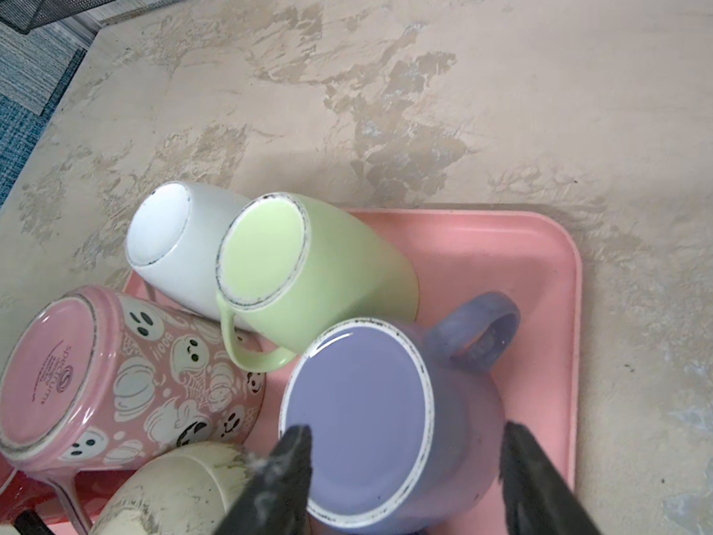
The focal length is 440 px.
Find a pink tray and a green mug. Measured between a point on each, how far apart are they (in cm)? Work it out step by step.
Pink tray: pixel (472, 252), depth ~ 28.1 cm
Green mug: pixel (307, 268), depth ~ 20.0 cm
Difference in the image plane ~ 8.7 cm
Depth difference = 28.1 - 20.0 = 8.1 cm
Distance = sqrt(difference in the image plane**2 + depth difference**2) = sqrt(8.7**2 + 8.1**2) = 11.9 cm
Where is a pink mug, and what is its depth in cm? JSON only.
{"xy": [120, 385], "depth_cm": 21.6}
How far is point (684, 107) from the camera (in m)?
0.267
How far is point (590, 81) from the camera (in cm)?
30.0
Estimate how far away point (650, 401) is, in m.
0.214
